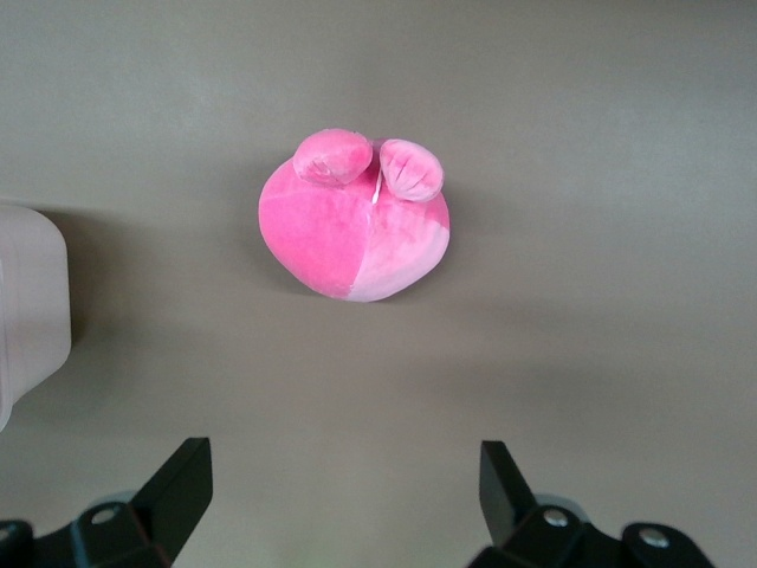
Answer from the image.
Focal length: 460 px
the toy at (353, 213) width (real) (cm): 18.0
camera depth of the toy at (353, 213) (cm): 37.3
